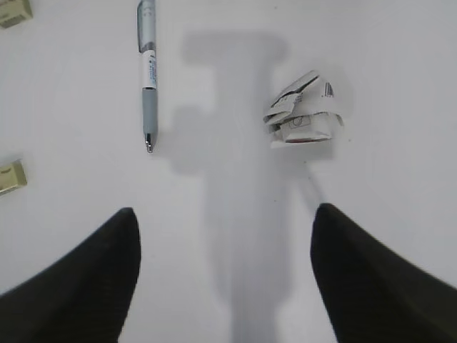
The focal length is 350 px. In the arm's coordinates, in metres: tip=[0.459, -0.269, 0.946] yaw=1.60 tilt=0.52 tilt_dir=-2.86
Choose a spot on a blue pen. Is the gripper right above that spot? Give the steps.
Blue pen: pixel (147, 71)
Going straight down, the gripper lands at: (251, 205)
Error right in the picture: about -0.085 m
Error up in the picture: about 0.111 m
Picture right, in the arm's axes = (cos(yaw), sin(yaw)) = (cos(1.60), sin(1.60)) = (-0.029, 1.000)
Picture up, in the arm's axes = (-sin(yaw), cos(yaw)) = (-1.000, -0.029)
Move = error right * picture right + error up * picture up = -0.085 * (-0.029, 1.000) + 0.111 * (-1.000, -0.029) = (-0.109, -0.088) m
New position = tip + move = (0.459, -0.269) + (-0.109, -0.088) = (0.350, -0.357) m
Length of the move = sqrt((-0.109)^2 + (-0.088)^2) = 0.140 m
Lined up (within 0.02 m)? 0.140 >= 0.02, so no
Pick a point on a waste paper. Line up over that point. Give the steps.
Waste paper: pixel (303, 114)
Going straight down, the gripper lands at: (251, 205)
Error right in the picture: about 0.042 m
Error up in the picture: about 0.071 m
Picture right, in the arm's axes = (cos(yaw), sin(yaw)) = (cos(1.60), sin(1.60)) = (-0.029, 1.000)
Picture up, in the arm's axes = (-sin(yaw), cos(yaw)) = (-1.000, -0.029)
Move = error right * picture right + error up * picture up = 0.042 * (-0.029, 1.000) + 0.071 * (-1.000, -0.029) = (-0.072, 0.040) m
New position = tip + move = (0.459, -0.269) + (-0.072, 0.040) = (0.387, -0.229) m
Length of the move = sqrt((-0.072)^2 + 0.040^2) = 0.082 m
Lined up already (within 0.02 m)? 0.082 >= 0.02, so no
